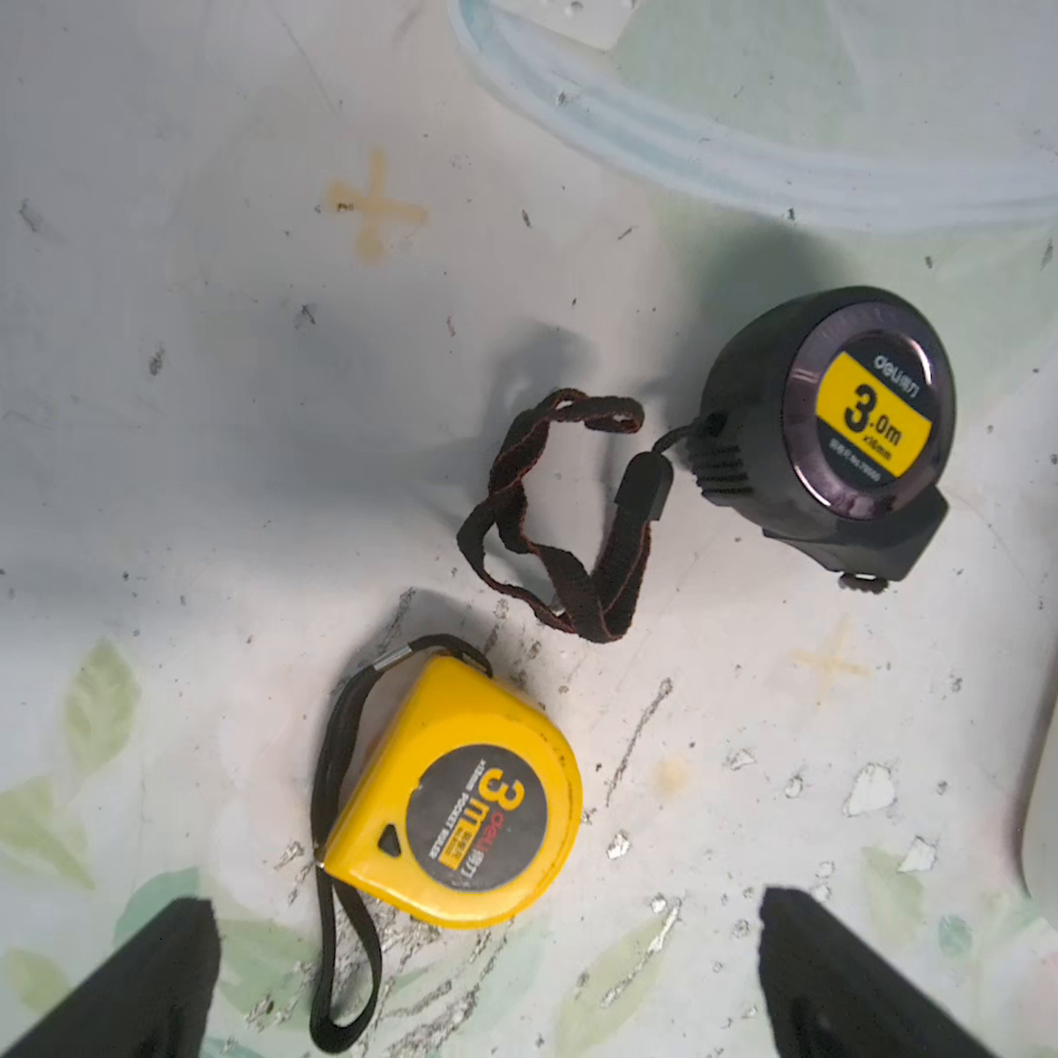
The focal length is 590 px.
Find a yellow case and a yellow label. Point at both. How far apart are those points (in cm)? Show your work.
Yellow case: at (472, 762), depth ≈ 14.1 cm
Yellow label: at (866, 413), depth ≈ 14.1 cm
Difference in the image plane ≈ 12.2 cm
Depth difference = 14.1 − 14.1 = 0.0 cm
Straight-line distance = √(difference in the image plane² + depth difference²) = √(12.2² + 0.0²) = 12.2 cm
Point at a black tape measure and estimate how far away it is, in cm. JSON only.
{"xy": [818, 435], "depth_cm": 13.9}
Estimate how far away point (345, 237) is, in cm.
14.4
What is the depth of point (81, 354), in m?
0.14
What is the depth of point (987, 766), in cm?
21.2
